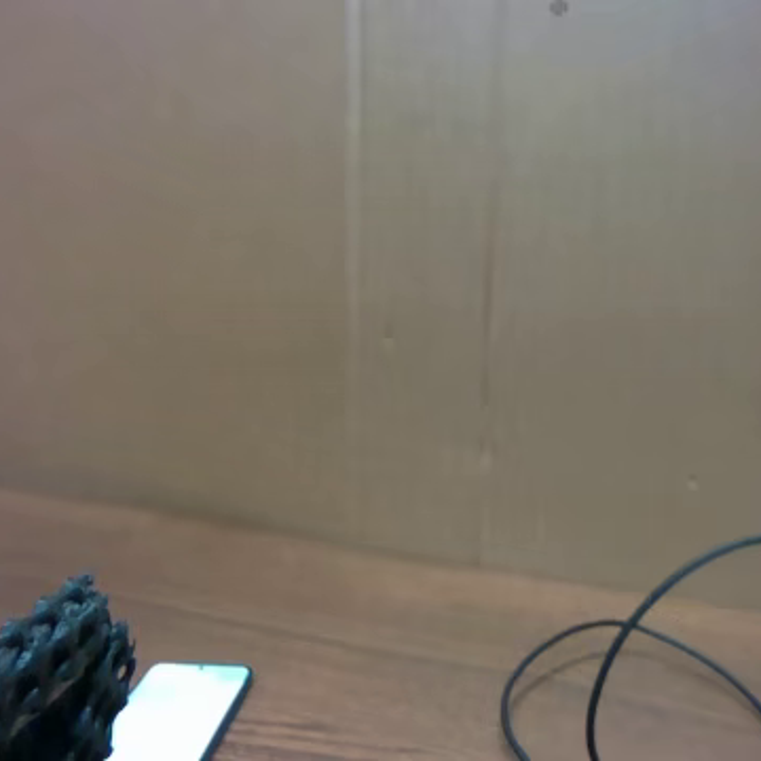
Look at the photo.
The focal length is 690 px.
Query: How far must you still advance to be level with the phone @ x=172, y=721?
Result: The phone @ x=172, y=721 lies ahead of the gripper tips, along the gripper axis, by 9.2 inches.
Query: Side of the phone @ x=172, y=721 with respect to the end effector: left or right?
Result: To bring the tool in line with the phone @ x=172, y=721, nudge it left.
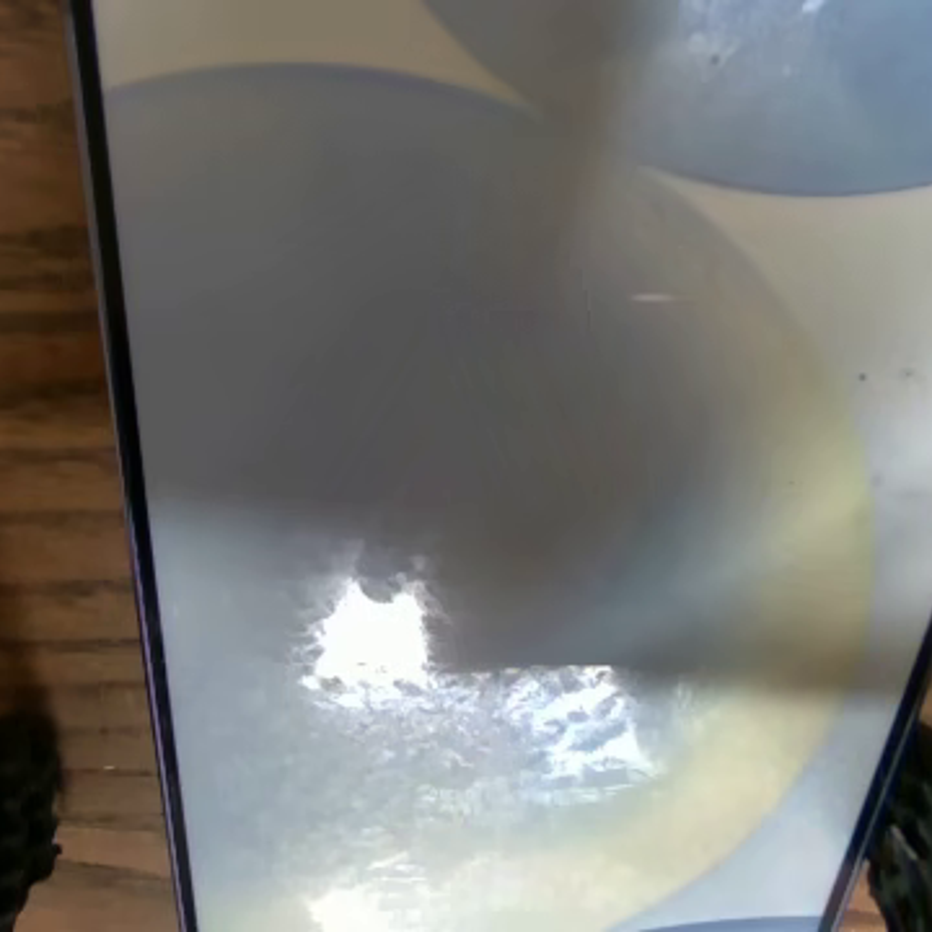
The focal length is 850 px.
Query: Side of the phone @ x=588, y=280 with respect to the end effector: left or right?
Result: To bring the tool in line with the phone @ x=588, y=280, nudge it right.
